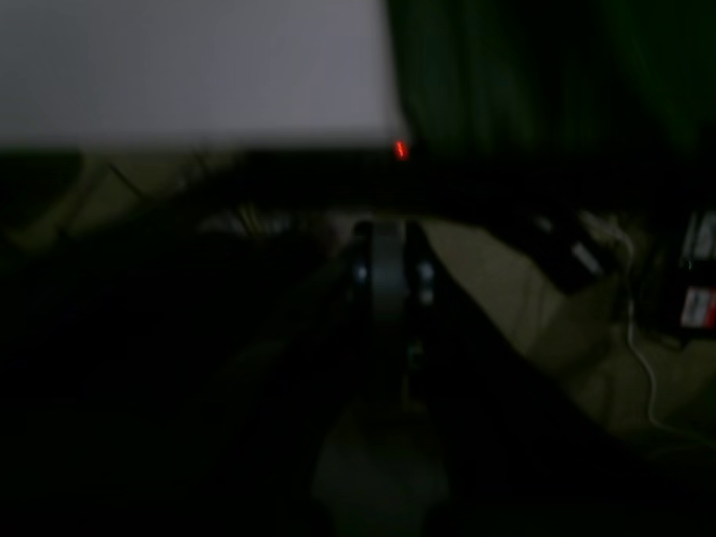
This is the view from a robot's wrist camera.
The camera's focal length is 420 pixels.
**Does the gap between the lens and pixel (336,127) exceed 290 mm?
(A) No
(B) Yes**
(A) No

**Let me check the distance from pixel (29,67) to pixel (395,134).
(A) 82 mm
(B) 196 mm
(C) 127 mm**
(C) 127 mm

**Find how much deeper pixel (29,67) is than pixel (395,134) in this image.
(A) 21 mm
(B) 31 mm**
(B) 31 mm

**Tell me the distance between the camera and pixel (210,100).
(A) 220 mm
(B) 130 mm**
(B) 130 mm

**Tell me the distance from the viewpoint to pixel (214,59).
(A) 71 mm
(B) 216 mm
(C) 124 mm
(D) 376 mm**
(C) 124 mm

**How do pixel (409,45) and pixel (178,124) compare, which is closer to the camera?
(A) pixel (178,124)
(B) pixel (409,45)**
(B) pixel (409,45)

